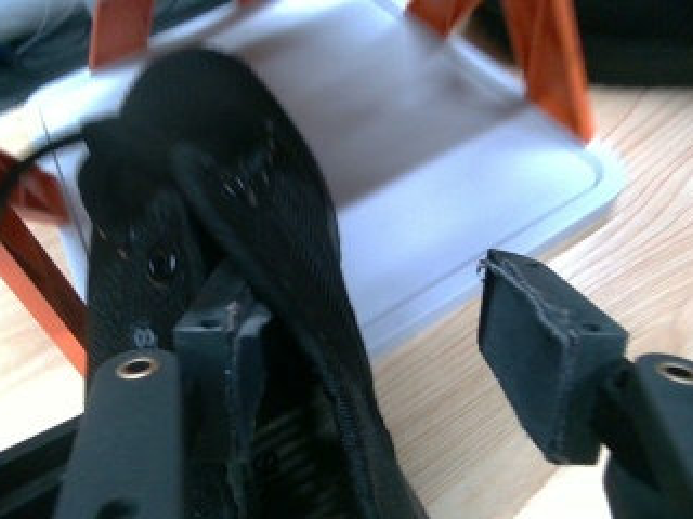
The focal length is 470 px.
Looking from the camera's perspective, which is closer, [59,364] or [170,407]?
[170,407]

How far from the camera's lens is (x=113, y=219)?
91 mm

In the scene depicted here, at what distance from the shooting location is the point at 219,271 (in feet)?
0.294

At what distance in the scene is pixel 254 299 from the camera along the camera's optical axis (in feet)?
0.280

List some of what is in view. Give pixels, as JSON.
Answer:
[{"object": "black shoe", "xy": [217, 195]}]

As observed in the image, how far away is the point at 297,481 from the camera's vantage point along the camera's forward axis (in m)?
0.086

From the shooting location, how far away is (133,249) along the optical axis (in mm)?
90

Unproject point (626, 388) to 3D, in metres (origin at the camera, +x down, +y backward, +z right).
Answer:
(0.019, -0.069, 0.041)

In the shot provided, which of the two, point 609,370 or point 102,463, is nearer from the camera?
point 102,463

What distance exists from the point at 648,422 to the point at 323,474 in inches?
2.09

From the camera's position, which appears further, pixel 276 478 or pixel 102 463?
pixel 276 478

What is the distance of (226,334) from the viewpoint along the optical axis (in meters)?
0.071

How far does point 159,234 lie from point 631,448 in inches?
3.34

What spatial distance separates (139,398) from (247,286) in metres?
0.028

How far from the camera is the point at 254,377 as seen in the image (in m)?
0.078

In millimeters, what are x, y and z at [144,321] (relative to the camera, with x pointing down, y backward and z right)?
(12, -91, -40)

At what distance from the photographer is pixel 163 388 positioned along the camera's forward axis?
6.5 centimetres

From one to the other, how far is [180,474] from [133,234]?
0.174 feet
